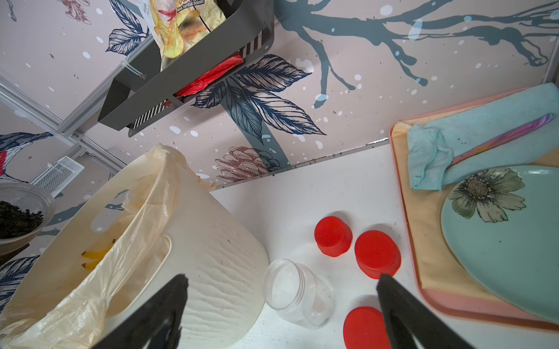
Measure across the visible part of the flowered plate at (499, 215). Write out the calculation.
Actual size ≈ 18.3 cm
Opposite edges: (500, 168), (500, 297)
Size in pixels = 297 - 168 = 129 px
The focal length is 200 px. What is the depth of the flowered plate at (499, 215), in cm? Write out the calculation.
Distance = focal length · actual size / size in pixels = 200 · 18.3 / 129 = 28.4 cm
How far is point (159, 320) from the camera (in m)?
0.079
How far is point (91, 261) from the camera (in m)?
0.352
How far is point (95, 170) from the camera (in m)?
0.724
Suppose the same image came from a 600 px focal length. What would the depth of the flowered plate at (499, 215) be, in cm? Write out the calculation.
Distance = focal length · actual size / size in pixels = 600 · 18.3 / 129 = 85.1 cm
